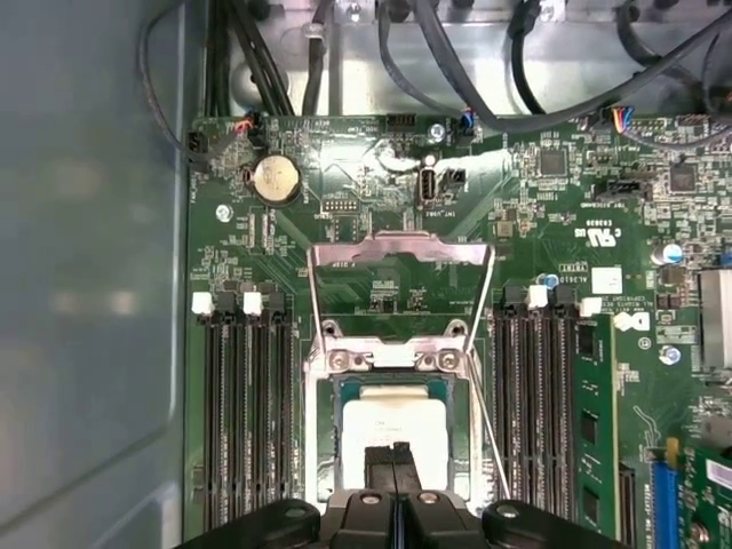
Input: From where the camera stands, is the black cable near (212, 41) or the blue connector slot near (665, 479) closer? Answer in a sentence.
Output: Between the black cable near (212, 41) and the blue connector slot near (665, 479), the one that comes first in depth is the blue connector slot.
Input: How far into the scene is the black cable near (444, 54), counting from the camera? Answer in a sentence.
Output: The range from the camera to the black cable near (444, 54) is 0.150 metres.
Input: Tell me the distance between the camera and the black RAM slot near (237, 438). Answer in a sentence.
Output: The camera sees the black RAM slot near (237, 438) at a depth of 0.193 metres.
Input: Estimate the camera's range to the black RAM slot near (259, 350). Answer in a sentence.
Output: The black RAM slot near (259, 350) appears at a camera distance of 0.194 metres.
